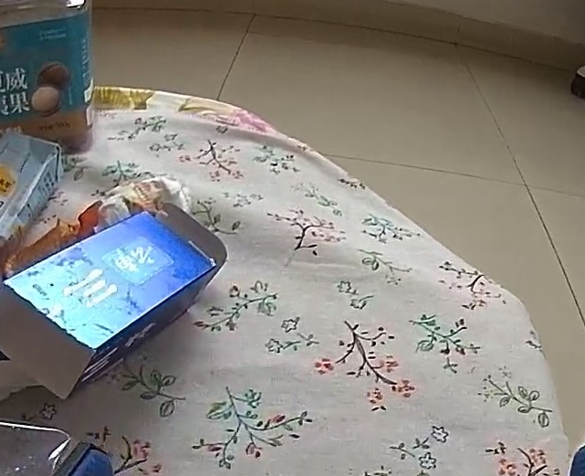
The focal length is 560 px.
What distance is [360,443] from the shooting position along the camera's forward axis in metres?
0.26

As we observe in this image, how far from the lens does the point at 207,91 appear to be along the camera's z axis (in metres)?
1.13

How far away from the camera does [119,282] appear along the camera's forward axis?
0.26m

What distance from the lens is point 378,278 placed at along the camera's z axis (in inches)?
13.76

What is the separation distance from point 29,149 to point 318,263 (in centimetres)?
22.0

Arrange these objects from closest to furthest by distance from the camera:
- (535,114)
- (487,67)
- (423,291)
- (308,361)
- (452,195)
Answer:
(308,361) < (423,291) < (452,195) < (535,114) < (487,67)

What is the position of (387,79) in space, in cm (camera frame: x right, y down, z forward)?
(21.6, -37.6, 127.8)

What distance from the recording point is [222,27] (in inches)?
56.93

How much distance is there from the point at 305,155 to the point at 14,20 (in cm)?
26.4

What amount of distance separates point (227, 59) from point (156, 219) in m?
1.05

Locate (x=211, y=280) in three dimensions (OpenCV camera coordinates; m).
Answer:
(-0.049, 0.025, 0.340)

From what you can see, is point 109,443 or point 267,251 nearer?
point 109,443

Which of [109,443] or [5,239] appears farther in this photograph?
[5,239]

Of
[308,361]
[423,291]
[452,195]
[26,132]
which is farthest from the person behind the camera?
[452,195]

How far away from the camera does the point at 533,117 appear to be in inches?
48.40

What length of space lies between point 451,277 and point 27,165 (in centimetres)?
30.3

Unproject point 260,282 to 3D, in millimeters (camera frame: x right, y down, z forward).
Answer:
(-19, 27, 342)

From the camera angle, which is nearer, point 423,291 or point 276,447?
point 276,447

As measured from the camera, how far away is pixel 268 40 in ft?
4.55

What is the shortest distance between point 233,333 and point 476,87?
3.907ft

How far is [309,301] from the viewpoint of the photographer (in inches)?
13.07

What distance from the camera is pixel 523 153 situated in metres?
1.07

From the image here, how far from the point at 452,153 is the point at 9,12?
2.815 ft
